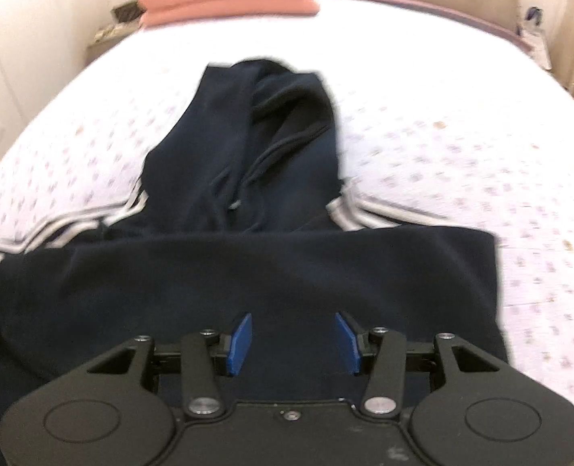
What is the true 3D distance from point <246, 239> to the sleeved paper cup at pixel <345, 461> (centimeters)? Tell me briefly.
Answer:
I don't see the sleeved paper cup anywhere in the frame.
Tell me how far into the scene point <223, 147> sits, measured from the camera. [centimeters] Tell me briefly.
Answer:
Point <223, 147> sits 30.4 cm from the camera.
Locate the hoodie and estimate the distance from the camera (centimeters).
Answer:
<250, 270>, 23.6 cm
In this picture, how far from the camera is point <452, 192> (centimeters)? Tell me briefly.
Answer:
The distance from the camera to point <452, 192> is 31.8 cm.
